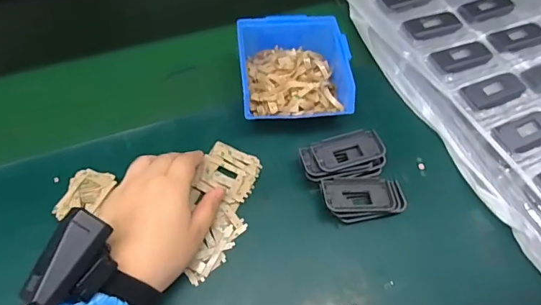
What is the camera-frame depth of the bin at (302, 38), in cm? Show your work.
Edges: (239, 65), (351, 65)
True size across the line of sight ≈ 13.1 cm
Apparent size = 351 - 239 = 112 px
Focal length ≈ 430 px
Distance from the camera = focal length · true size / apparent size = 430 · 13.1 / 112 = 50.3 cm
